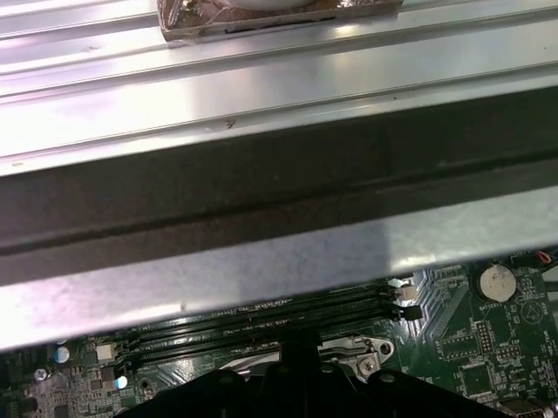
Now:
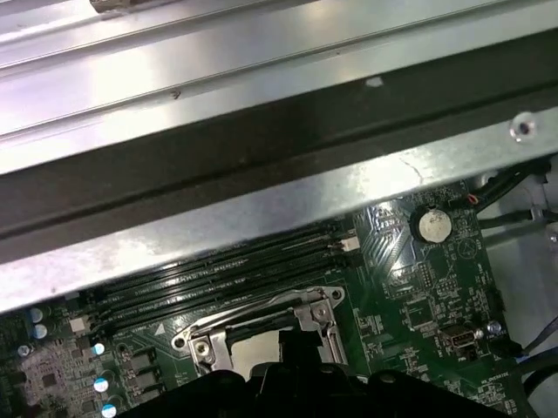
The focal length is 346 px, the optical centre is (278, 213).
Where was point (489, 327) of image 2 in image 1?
[556, 406]
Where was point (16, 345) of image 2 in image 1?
[33, 367]
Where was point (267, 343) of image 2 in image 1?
hidden
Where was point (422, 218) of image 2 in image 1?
[484, 273]
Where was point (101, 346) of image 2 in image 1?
[124, 379]
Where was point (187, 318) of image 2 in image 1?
[220, 358]
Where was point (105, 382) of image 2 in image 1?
out of view
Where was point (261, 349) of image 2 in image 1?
hidden
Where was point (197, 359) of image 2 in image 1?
hidden
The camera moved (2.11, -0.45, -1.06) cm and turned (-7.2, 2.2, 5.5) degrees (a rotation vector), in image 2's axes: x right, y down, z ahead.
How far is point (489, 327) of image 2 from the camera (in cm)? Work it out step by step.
Match in image 1: (556, 406)
Lens distortion: small
Corrected for the turn = (556, 406) rotated by (7.2, -2.2, -5.5) degrees = (535, 324)
Shift in x = 535 − 489 = 46 px
Pixels from centre = 535 − 278 = 257 px
Depth = (focal length × move right − pixels from centre × move ahead) / shift = (346 × 2.11 − 257 × (-1.06)) / 46 = (730.06 − (-272.42)) / 46 = 1002.48 / 46 = 21.8 cm
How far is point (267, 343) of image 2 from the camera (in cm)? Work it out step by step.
Match in image 1: hidden, so can't triangulate
Depth by eye ≈ 19.5 cm
